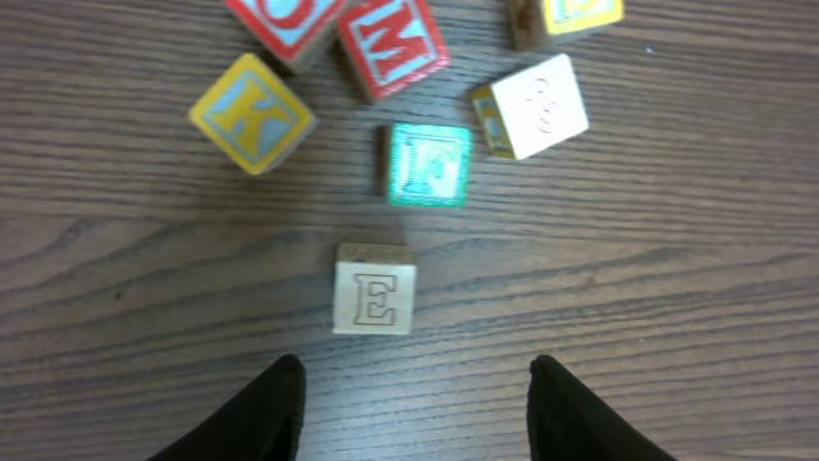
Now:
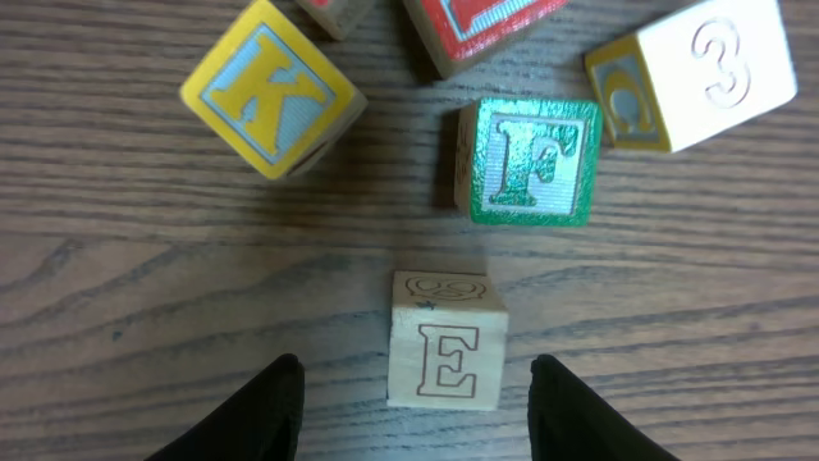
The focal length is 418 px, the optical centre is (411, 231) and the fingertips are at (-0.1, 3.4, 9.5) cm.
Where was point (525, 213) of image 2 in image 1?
[425, 198]
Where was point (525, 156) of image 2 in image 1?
[424, 161]
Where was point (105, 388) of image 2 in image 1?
[106, 339]
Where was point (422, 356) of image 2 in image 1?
[357, 296]
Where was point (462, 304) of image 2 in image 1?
[384, 260]
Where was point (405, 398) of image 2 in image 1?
[345, 327]
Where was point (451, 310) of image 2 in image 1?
[377, 264]
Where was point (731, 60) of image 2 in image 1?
[549, 104]
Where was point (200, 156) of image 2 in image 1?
[190, 156]
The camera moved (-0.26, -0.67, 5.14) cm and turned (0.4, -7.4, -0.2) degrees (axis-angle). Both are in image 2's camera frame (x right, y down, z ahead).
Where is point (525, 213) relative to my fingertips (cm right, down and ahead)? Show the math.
In image 1: (425, 198)
Lens distortion: small
With the camera's turn undone = (425, 198) rotated by (-0.4, 7.4, 0.2) degrees = (480, 201)
Disparity in x = 480 - 525 = -45 px
Pixels from centre = 480 - 411 = 69 px
Depth = (focal length · move right - pixels from centre · move ahead) / disparity = (418 · (-0.26) - 69 · 5.14) / (-45) = (-108.68 - 354.66) / (-45) = -463.34 / (-45) = 10.3 cm
Right of the camera = (x - centre x) · depth / focal length = (525 - 411) · 10.3 / 418 = 2.8 cm
Down from the camera = (y - centre y) · depth / focal length = (213 - 231) · 10.3 / 418 = -0.4 cm
Offset = (right, down, depth) - fingertips = (2.8, -0.4, 10.3) - (-0.1, 3.4, 9.5) = (2.9, -3.8, 0.8) cm
Between the fingers? no
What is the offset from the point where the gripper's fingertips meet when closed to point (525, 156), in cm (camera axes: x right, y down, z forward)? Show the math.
In image 1: (424, 161)
Lens distortion: small
With the camera's turn undone = (424, 161) rotated by (-0.4, 7.4, 0.2) degrees = (479, 163)
Disparity in x = 479 - 525 = -46 px
Pixels from centre = 479 - 411 = 68 px
Depth = (focal length · move right - pixels from centre · move ahead) / disparity = (418 · (-0.26) - 68 · 5.14) / (-46) = (-108.68 - 349.52) / (-46) = -458.2 / (-46) = 10.0 cm
Right of the camera = (x - centre x) · depth / focal length = (525 - 411) · 10.0 / 418 = 2.7 cm
Down from the camera = (y - centre y) · depth / focal length = (156 - 231) · 10.0 / 418 = -1.8 cm
Offset = (right, down, depth) - fingertips = (2.7, -1.8, 10.0) - (-0.1, 3.4, 9.5) = (2.8, -5.2, 0.5) cm
Between the fingers? no
